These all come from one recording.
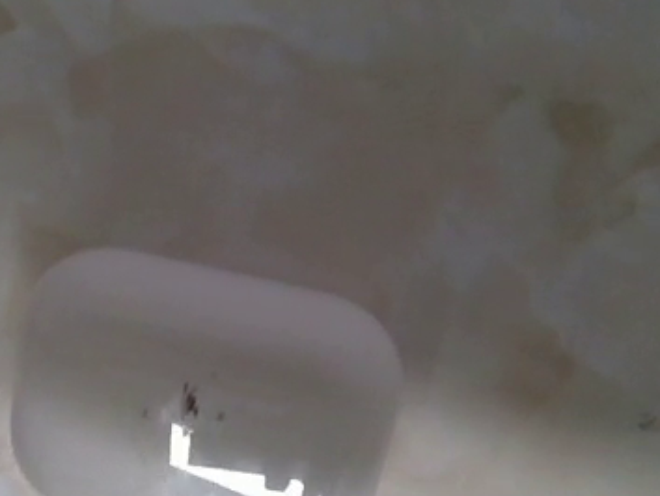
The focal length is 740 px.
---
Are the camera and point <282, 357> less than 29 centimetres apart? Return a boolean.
true

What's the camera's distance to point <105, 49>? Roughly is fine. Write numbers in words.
twelve centimetres

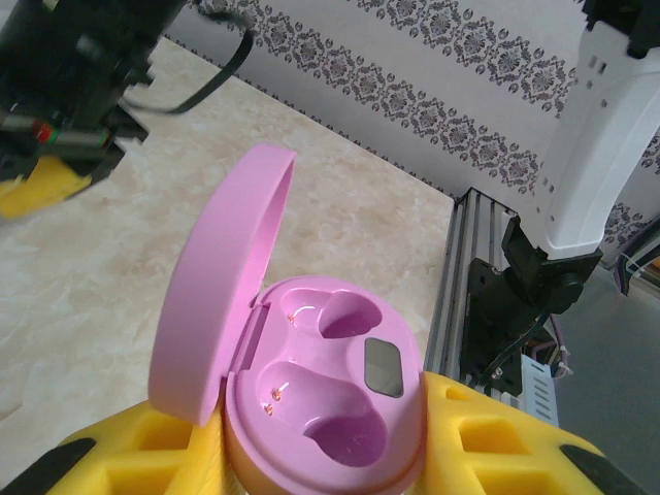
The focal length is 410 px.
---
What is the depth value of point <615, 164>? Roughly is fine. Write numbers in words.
thirty centimetres

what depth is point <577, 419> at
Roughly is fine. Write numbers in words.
forty-four centimetres

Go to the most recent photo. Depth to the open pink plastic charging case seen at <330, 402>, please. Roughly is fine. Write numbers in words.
eight centimetres

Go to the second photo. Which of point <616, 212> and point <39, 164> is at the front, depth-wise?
point <39, 164>

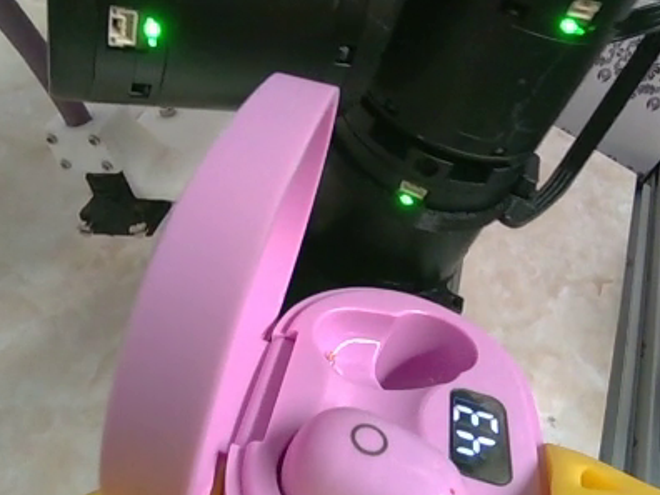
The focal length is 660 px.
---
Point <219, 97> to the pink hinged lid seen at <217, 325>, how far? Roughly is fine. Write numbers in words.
seven centimetres

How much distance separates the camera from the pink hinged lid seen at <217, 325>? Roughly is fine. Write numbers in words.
six centimetres

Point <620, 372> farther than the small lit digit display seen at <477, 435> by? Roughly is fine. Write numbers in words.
thirty-three centimetres

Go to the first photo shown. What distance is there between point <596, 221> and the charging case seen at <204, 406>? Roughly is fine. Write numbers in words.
seven centimetres

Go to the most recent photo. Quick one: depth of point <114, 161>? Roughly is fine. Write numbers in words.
twenty centimetres

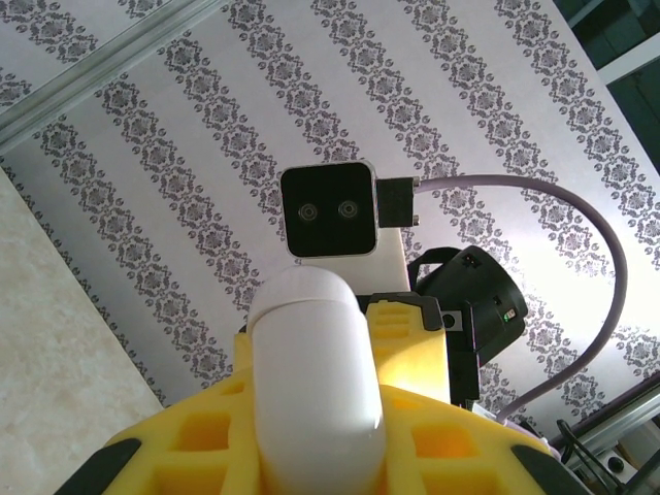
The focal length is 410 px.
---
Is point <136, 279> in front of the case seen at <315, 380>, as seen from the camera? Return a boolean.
false

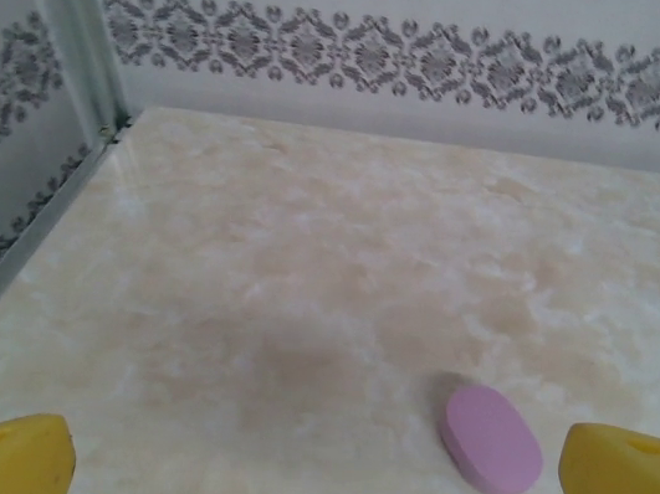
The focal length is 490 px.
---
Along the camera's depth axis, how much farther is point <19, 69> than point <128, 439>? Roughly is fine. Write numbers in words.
fourteen centimetres

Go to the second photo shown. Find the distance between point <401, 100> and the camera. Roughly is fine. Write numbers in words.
sixty-nine centimetres

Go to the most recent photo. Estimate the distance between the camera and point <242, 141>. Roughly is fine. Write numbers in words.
forty-eight centimetres

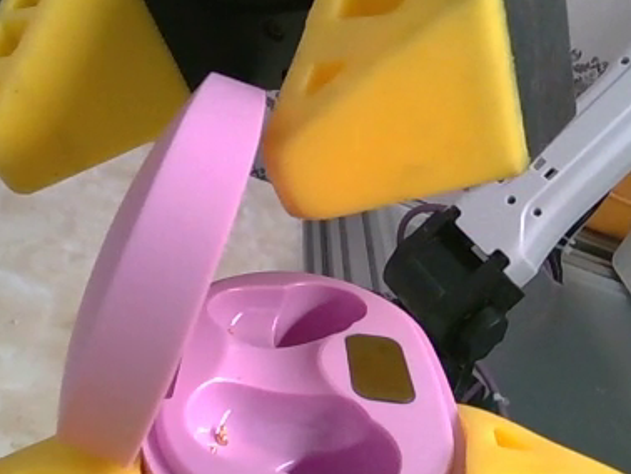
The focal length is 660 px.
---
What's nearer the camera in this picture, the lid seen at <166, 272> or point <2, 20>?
the lid seen at <166, 272>

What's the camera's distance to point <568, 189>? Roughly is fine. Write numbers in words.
forty-two centimetres

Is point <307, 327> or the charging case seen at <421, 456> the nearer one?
the charging case seen at <421, 456>

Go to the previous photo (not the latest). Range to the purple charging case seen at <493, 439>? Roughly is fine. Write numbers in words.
twenty-six centimetres

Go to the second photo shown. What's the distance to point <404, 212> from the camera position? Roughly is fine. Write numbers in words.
sixty centimetres

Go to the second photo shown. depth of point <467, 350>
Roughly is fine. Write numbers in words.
forty-four centimetres

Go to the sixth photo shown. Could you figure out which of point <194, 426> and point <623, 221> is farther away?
point <623, 221>

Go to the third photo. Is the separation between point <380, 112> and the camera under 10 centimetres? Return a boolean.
false

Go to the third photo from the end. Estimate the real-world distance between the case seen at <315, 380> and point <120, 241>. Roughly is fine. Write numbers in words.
seventy-five centimetres

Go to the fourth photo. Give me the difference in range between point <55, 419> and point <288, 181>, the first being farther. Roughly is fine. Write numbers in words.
twenty-seven centimetres

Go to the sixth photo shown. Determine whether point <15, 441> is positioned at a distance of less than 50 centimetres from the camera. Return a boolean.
true

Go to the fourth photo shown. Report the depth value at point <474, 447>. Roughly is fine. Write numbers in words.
six centimetres

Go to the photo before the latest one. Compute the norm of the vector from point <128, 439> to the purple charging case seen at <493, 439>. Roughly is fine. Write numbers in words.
twenty centimetres

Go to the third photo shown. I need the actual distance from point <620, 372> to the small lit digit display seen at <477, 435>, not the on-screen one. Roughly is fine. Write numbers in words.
thirty-eight centimetres

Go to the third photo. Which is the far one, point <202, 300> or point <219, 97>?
point <219, 97>

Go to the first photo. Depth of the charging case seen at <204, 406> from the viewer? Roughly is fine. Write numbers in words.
ten centimetres

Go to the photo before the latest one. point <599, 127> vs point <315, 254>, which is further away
point <599, 127>

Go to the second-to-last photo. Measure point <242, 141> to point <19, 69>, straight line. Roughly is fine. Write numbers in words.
twenty centimetres

